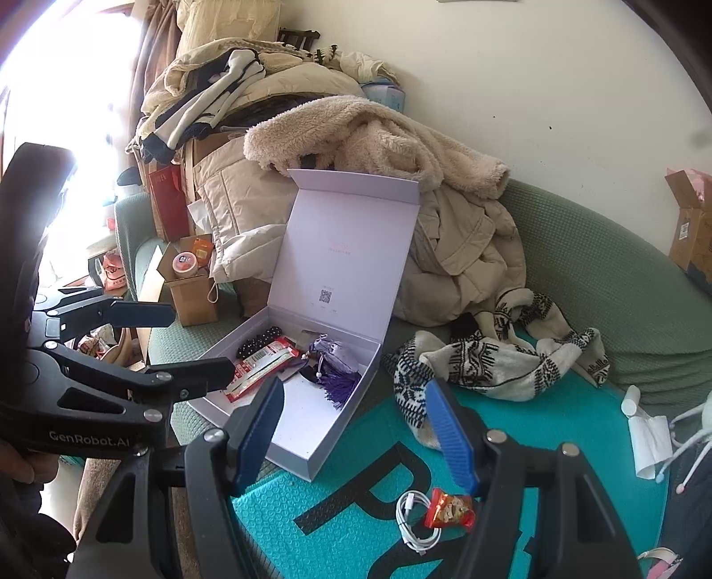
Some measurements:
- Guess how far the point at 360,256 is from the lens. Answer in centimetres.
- ~43.5 cm
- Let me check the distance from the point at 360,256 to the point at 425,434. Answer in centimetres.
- ~28.5 cm
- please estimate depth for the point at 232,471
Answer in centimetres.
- ~6.4 cm
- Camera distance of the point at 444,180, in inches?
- ~23.4 in
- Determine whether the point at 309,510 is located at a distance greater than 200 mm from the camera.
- yes
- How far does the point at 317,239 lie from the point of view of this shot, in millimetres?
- ~460 mm
